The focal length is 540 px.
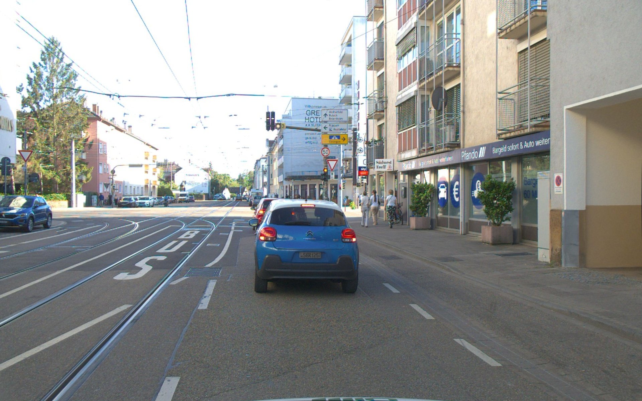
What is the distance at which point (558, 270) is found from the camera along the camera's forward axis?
10.6 m

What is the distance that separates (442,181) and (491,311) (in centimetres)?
1480

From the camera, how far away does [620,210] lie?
11.0 metres

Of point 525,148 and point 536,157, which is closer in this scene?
point 525,148

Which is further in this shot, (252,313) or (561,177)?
(561,177)

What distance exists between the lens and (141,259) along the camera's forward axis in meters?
13.2

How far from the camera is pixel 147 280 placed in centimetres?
984

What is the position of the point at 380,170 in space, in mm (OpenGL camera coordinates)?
(2866, 1364, -28744)

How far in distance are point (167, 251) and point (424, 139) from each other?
11.6m

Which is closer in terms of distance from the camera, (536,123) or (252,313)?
(252,313)

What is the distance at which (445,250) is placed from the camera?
1459 cm

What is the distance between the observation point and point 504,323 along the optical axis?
6822 mm

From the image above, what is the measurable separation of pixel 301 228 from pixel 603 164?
667cm

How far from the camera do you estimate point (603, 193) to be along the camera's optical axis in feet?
36.1

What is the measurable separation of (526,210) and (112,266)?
36.5ft

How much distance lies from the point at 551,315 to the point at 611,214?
493 centimetres

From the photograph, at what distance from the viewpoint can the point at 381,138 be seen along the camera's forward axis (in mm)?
31962

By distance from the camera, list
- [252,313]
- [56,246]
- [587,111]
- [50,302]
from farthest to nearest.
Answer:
[56,246] > [587,111] > [50,302] > [252,313]

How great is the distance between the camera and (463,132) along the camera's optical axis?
63.5 ft

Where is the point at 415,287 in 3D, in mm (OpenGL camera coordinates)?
(1597, -1539, -9647)

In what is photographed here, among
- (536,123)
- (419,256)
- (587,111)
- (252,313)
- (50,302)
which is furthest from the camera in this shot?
(536,123)

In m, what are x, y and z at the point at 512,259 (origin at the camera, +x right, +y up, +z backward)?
(4.25, -1.36, -12.33)

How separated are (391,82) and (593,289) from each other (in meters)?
21.8
